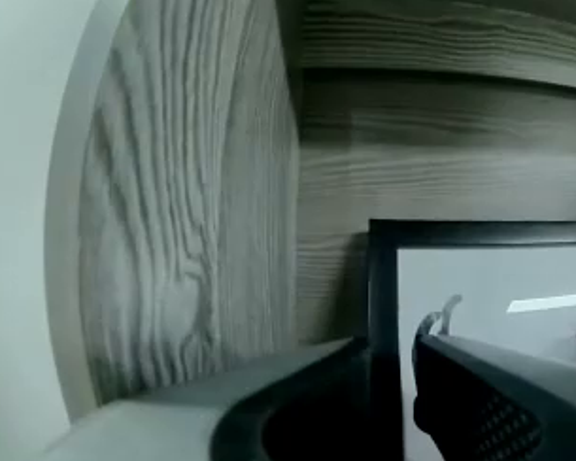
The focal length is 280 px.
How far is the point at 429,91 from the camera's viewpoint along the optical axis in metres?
0.15

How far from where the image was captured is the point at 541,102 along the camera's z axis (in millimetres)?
125

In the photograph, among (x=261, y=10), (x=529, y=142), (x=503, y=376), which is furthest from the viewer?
(x=529, y=142)

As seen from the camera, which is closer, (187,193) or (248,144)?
(187,193)

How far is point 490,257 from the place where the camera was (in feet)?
0.40

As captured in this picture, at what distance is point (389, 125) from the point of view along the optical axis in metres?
0.16

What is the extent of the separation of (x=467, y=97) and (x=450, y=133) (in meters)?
0.03

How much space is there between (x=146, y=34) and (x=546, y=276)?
18.4 centimetres

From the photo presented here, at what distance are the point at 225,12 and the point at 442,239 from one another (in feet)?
0.44

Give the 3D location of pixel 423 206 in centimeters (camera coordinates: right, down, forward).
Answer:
(7.7, -1.3, 15.1)

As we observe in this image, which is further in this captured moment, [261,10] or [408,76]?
[408,76]

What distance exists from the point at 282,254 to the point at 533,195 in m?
0.15

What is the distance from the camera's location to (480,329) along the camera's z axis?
0.381ft

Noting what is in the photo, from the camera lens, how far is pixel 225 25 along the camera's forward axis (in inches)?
3.05

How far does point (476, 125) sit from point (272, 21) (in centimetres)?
13.0

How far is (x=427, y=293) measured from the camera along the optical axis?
4.89 inches

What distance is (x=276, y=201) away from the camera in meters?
0.14

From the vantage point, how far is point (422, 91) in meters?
0.15

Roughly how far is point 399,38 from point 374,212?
11.0cm

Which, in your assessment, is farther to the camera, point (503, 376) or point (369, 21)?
point (369, 21)

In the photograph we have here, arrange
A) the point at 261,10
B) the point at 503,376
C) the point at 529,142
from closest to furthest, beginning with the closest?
the point at 503,376 < the point at 261,10 < the point at 529,142

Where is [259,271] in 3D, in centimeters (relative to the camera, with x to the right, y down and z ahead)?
(-1.1, 1.6, 11.8)

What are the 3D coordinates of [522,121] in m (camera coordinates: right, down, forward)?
(0.144, -0.069, 0.130)
